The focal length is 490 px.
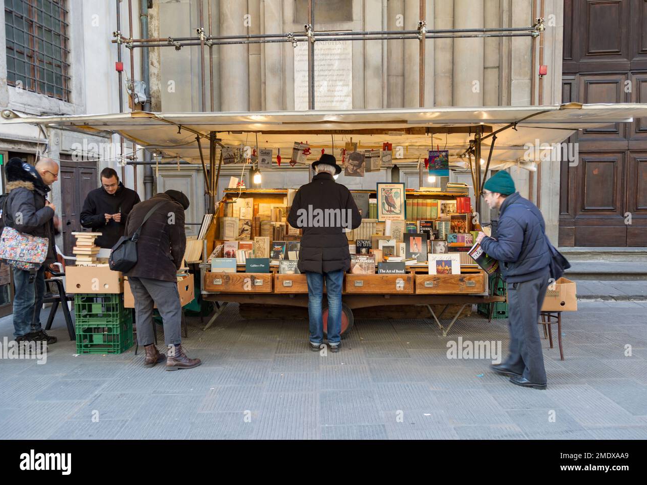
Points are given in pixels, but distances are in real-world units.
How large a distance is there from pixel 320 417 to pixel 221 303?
3.70 meters

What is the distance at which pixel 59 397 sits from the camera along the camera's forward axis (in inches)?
163

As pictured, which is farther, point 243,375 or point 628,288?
point 628,288

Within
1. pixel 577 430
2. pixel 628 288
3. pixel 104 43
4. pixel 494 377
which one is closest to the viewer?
pixel 577 430

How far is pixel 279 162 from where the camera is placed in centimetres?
704

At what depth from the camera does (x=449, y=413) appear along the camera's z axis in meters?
3.82

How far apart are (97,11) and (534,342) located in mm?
9783

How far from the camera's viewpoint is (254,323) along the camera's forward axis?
6.63 meters

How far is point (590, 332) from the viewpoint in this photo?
20.1ft

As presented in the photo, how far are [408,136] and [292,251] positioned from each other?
2156 mm

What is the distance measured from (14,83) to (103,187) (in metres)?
2.98

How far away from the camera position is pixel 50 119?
200 inches

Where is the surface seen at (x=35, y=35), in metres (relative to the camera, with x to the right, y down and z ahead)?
(-4.65, -3.35, 7.98)

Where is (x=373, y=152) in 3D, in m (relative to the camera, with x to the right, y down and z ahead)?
(0.65, -1.17, 6.44)

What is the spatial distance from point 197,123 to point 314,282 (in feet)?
7.24

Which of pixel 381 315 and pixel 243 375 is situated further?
pixel 381 315

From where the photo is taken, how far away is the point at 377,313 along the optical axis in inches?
260

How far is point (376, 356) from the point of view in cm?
523

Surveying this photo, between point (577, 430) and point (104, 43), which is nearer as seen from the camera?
point (577, 430)

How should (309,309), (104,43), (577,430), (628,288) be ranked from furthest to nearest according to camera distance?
1. (104,43)
2. (628,288)
3. (309,309)
4. (577,430)

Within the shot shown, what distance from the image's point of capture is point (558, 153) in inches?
365
